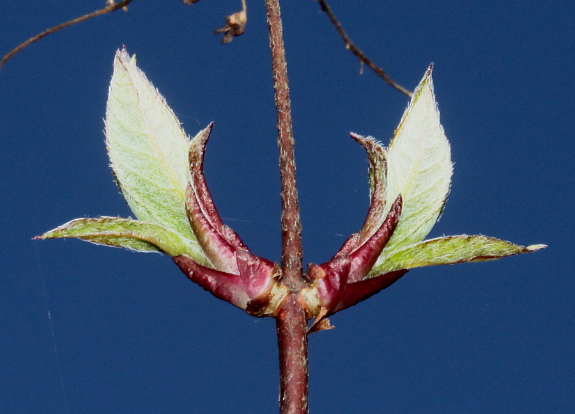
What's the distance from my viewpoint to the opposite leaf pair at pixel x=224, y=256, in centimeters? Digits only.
11.6
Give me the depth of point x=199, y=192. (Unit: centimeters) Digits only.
11.9
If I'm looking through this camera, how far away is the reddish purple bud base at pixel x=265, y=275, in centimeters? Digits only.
11.4
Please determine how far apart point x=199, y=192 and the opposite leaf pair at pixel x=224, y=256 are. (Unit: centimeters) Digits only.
0.7
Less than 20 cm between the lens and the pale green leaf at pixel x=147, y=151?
Yes
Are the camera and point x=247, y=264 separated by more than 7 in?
No
